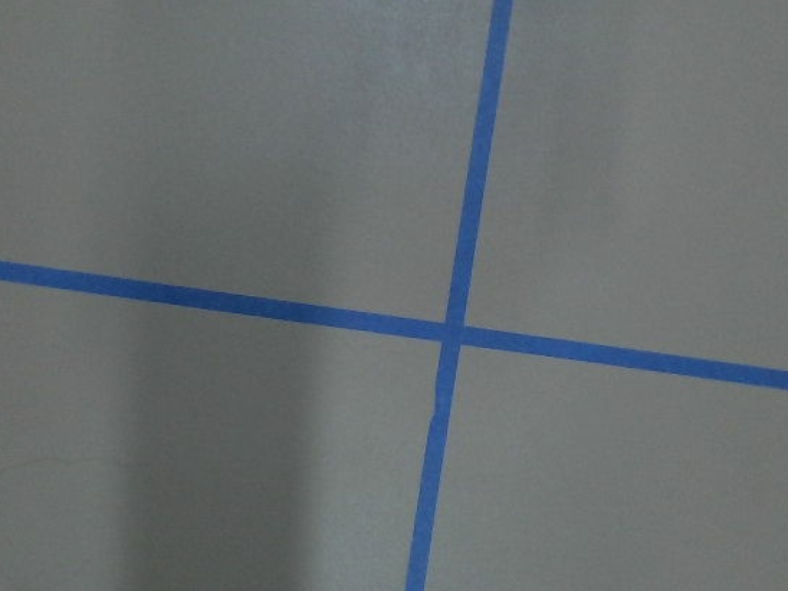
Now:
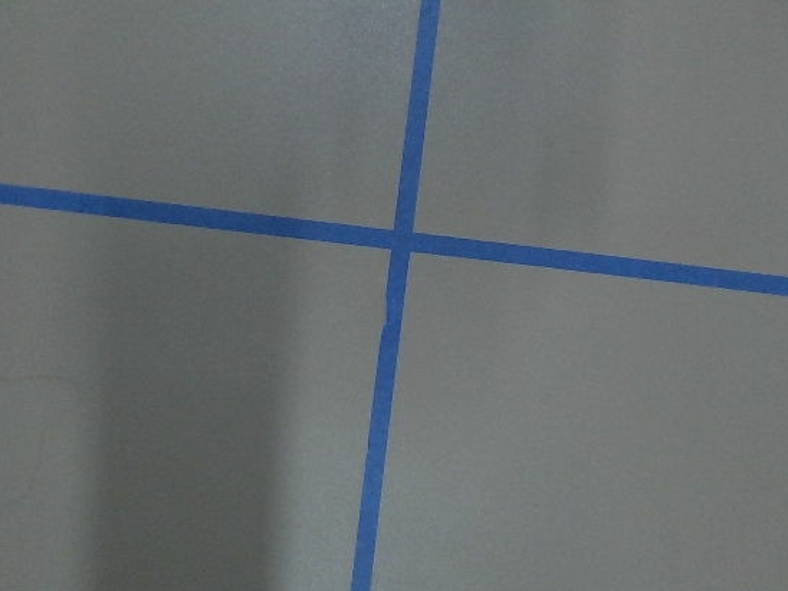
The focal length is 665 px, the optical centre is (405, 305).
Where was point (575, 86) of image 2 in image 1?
[629, 184]
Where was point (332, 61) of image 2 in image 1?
[389, 155]
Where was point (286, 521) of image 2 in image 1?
out of view
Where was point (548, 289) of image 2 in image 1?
[596, 384]
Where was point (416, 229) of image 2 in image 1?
[467, 323]
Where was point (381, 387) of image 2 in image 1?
[428, 477]
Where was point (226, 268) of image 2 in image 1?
[279, 356]
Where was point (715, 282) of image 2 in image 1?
[763, 381]
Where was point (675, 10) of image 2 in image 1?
[731, 110]
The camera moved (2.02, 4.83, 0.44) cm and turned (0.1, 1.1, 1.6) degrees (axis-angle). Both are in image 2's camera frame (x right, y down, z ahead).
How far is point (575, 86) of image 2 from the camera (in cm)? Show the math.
In image 1: (629, 184)
Lens distortion: small
With the camera's turn undone = (629, 184) rotated by (-0.1, -1.1, -1.6) degrees = (611, 180)
Parallax in y = 180 - 86 = 94 px
Pixels from centre = 180 - 305 = -125 px
Depth = (focal length * move down - pixels from centre * move ahead) / parallax = (665 * 4.83 - (-125) * 0.44) / 94 = (3211.95 - (-55)) / 94 = 3266.95 / 94 = 34.8 cm
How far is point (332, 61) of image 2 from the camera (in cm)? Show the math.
In image 1: (389, 155)
Lens distortion: small
With the camera's turn undone = (389, 155) rotated by (-0.1, -1.1, -1.6) degrees = (372, 157)
Parallax in y = 157 - 61 = 96 px
Pixels from centre = 157 - 305 = -148 px
Depth = (focal length * move down - pixels from centre * move ahead) / parallax = (665 * 4.83 - (-148) * 0.44) / 96 = (3211.95 - (-65.12)) / 96 = 3277.07 / 96 = 34.1 cm
